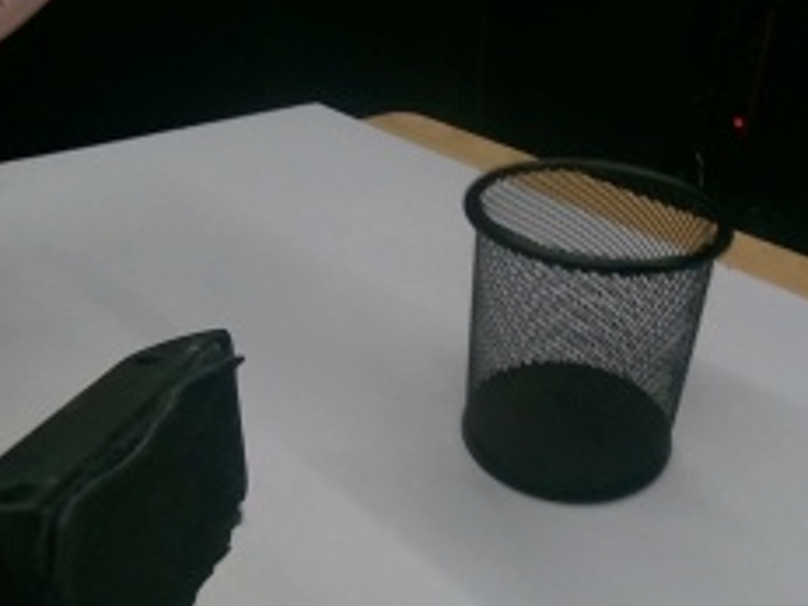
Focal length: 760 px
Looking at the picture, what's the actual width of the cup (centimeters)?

7.7

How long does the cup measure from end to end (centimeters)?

12.6

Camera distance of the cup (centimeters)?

24.1

